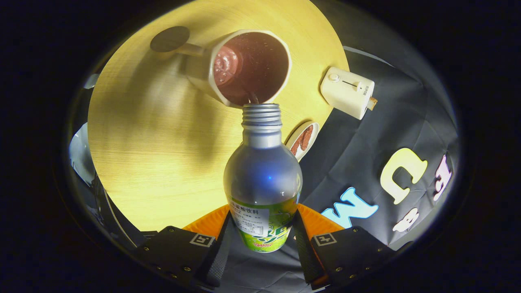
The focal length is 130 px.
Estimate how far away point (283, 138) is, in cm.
42.2
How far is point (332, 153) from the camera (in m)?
0.686
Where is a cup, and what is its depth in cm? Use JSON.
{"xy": [237, 68], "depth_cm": 15.4}
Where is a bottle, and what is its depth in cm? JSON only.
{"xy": [263, 173], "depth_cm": 8.2}
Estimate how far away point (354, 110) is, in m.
0.354
